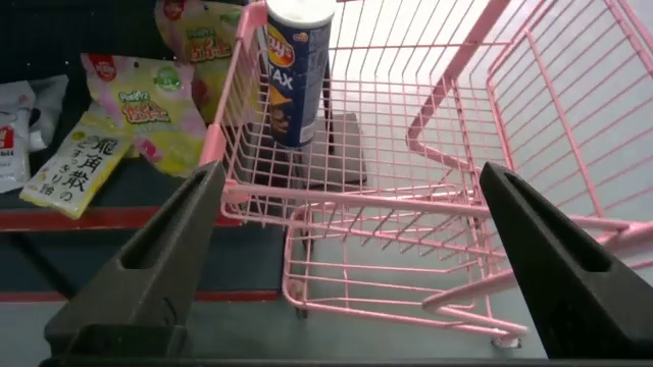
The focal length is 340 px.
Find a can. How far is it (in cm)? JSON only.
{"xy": [300, 18], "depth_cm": 32.0}
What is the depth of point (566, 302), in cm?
7.8
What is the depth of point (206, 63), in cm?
56.3
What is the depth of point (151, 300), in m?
0.072
